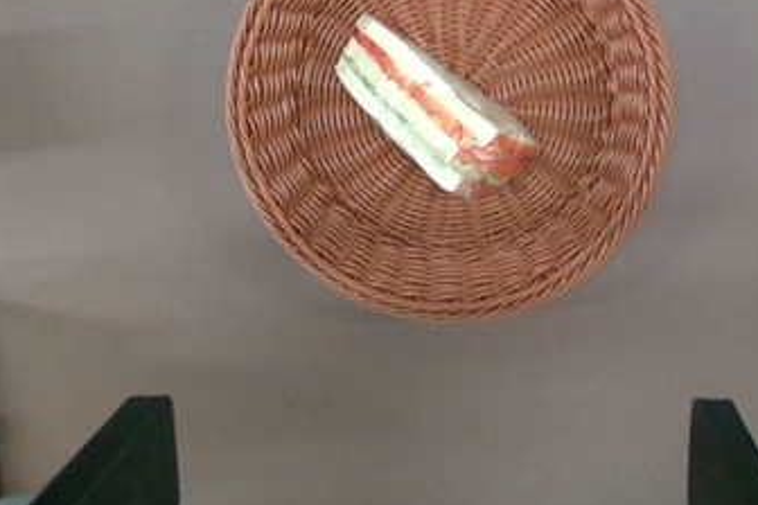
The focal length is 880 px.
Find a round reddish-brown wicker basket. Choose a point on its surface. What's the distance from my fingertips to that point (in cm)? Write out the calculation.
Where the fingertips would meet: at (439, 411), depth ≈ 16.3 cm
Round reddish-brown wicker basket: at (283, 176), depth ≈ 60.2 cm
Ahead = object depth − fingertip depth = 60.2 − 16.3 = 43.9 cm
Right of the fingertips ≈ -14.0 cm
Down from the fingertips ≈ -2.1 cm
Straight-line distance = √(ahead² + right² + down²) = √(43.9² + (-14.0)² + (-2.1)²) = 46.1 cm
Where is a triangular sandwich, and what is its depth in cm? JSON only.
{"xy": [429, 107], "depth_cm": 53.1}
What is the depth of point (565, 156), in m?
0.620
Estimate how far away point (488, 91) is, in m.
0.612
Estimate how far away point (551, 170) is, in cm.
62.2
